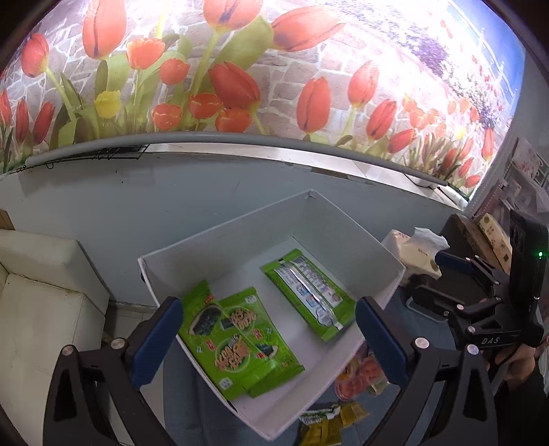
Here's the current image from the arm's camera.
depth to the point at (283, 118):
30 centimeters.
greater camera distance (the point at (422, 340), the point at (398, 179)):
The point at (398, 179).
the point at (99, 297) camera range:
56 centimeters.
